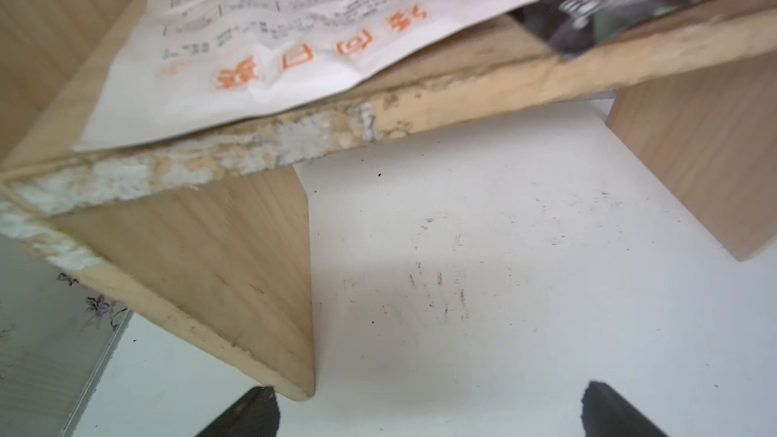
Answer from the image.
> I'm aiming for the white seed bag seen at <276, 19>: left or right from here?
left
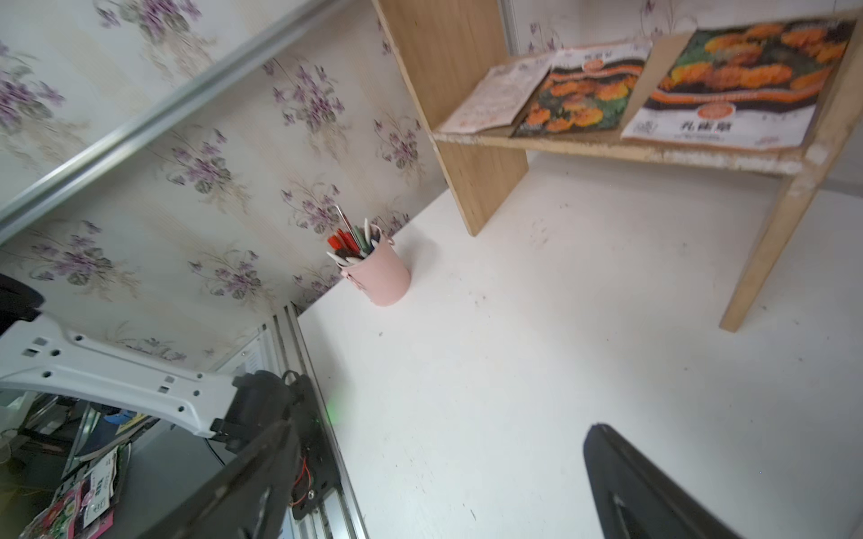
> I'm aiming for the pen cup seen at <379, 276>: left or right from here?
left
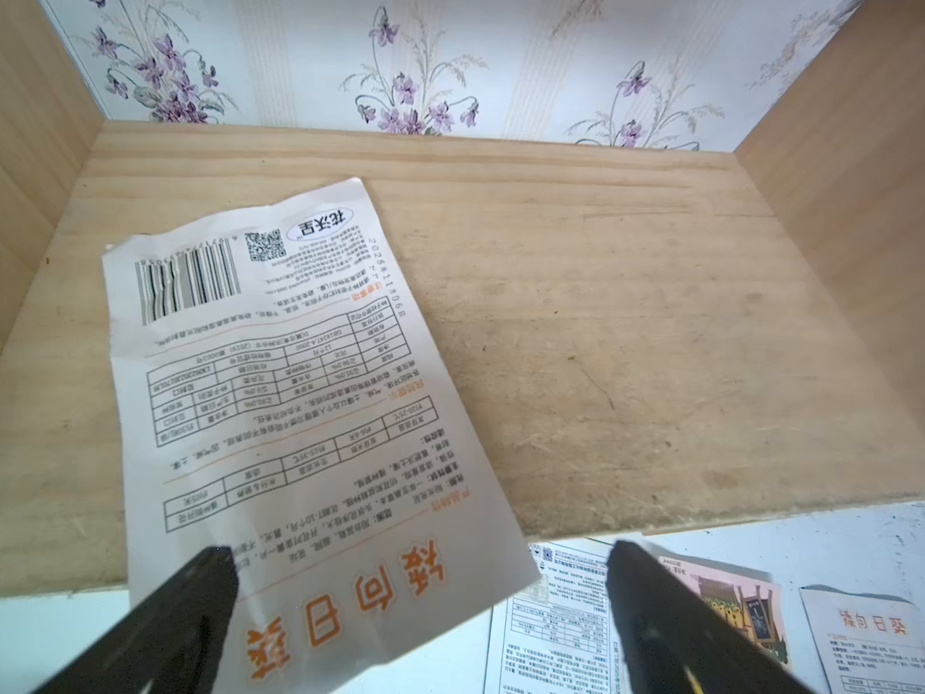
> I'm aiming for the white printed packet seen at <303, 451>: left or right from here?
left
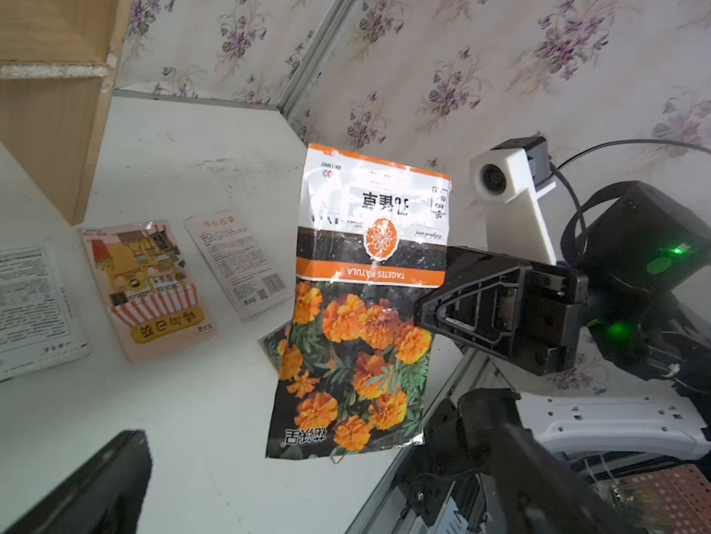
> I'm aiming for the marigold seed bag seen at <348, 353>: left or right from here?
right
